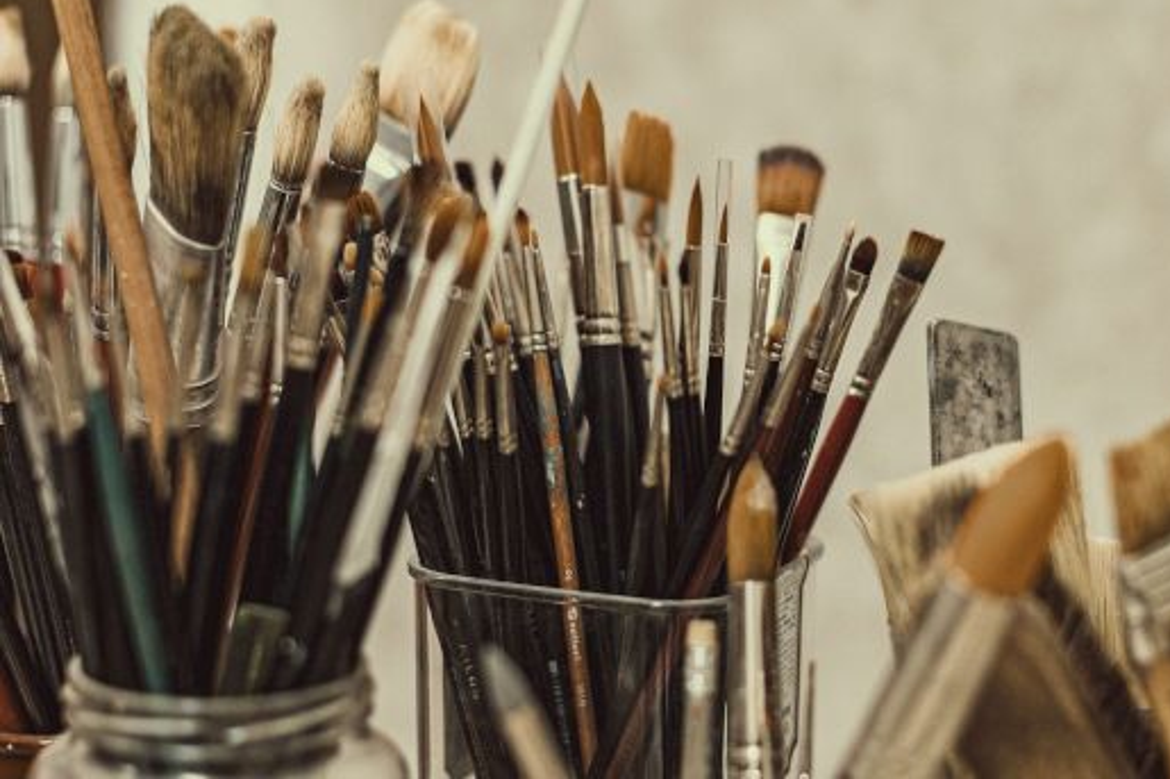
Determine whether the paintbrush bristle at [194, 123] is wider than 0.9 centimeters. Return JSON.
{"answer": true}
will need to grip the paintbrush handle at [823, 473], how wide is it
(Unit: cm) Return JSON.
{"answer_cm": 0.7}
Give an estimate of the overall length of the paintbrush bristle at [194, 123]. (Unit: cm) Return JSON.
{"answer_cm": 5.4}
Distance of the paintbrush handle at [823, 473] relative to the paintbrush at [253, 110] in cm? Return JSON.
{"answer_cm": 17.3}
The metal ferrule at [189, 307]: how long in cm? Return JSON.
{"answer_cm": 5.3}
